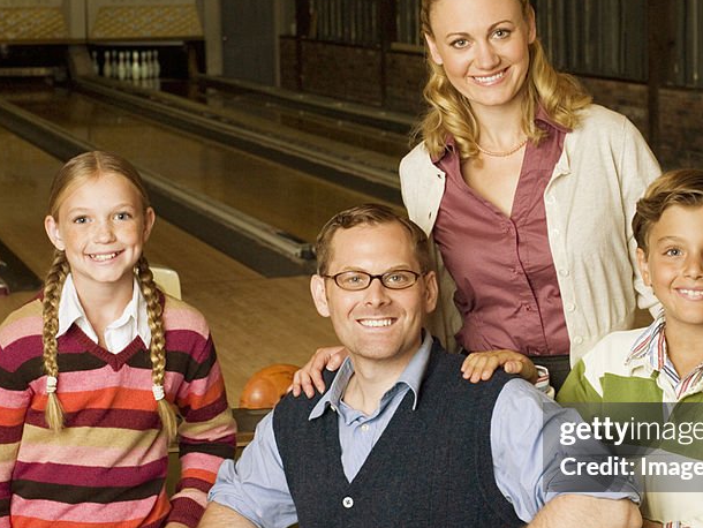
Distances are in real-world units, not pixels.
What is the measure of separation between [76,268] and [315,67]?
13470mm

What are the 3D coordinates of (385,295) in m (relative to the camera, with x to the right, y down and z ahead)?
(0.04, 0.04, 1.84)

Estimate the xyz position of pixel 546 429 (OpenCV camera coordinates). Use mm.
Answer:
(223, 189, 1711)

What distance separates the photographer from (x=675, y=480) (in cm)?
172

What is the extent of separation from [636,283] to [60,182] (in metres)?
0.88

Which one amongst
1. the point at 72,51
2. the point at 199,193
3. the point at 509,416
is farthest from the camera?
the point at 72,51

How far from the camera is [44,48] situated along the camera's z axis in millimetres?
16100

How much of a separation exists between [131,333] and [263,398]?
117cm

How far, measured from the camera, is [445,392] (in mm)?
1823

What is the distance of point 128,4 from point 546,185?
13979 millimetres

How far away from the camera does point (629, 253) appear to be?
2.27m

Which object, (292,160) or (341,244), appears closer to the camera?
(341,244)

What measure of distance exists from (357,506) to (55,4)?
14.3 meters

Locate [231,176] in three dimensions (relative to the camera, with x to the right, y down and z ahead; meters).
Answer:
(-0.74, -0.53, 9.28)

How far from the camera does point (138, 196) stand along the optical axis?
201 cm

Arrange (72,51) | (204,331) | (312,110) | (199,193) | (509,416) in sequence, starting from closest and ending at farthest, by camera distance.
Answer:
(509,416) < (204,331) < (199,193) < (312,110) < (72,51)

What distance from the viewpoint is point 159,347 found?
199cm

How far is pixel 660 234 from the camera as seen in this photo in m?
1.78

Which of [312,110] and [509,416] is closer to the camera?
[509,416]

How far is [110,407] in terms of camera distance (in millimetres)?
1976

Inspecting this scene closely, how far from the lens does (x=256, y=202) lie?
27.4 ft

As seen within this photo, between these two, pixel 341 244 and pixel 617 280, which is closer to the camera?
pixel 341 244

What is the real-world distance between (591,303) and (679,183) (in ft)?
1.55
